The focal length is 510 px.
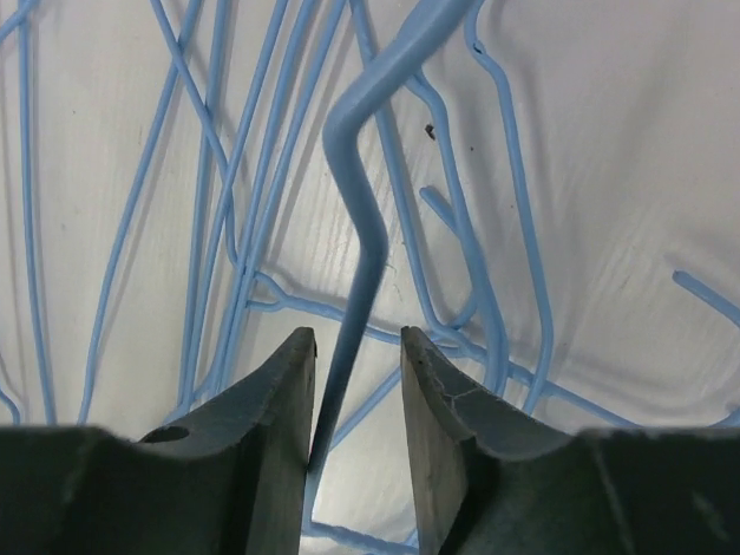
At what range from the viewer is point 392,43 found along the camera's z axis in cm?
17.5

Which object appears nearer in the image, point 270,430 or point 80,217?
point 270,430

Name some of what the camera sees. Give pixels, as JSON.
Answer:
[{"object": "kinked hanger wire", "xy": [354, 289]}]

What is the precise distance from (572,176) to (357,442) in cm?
14.0

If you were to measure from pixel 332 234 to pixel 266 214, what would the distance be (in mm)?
30

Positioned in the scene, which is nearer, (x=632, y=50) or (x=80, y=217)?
(x=632, y=50)

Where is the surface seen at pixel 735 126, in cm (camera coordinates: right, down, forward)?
(10.7, -4.4, 15.0)

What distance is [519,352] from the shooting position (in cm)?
18.9

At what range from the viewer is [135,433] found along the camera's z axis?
0.893 ft

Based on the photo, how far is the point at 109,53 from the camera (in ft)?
0.708

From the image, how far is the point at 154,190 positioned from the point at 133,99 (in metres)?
0.039

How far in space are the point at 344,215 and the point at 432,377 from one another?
108 millimetres

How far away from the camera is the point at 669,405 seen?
0.176 metres

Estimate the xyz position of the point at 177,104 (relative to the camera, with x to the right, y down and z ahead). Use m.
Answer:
(-0.080, -0.072, 0.211)

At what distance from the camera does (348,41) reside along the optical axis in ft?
0.593

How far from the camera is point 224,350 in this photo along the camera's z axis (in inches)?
9.27

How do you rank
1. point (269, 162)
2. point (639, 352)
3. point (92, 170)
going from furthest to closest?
point (92, 170) → point (269, 162) → point (639, 352)

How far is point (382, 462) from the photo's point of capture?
22.2 cm
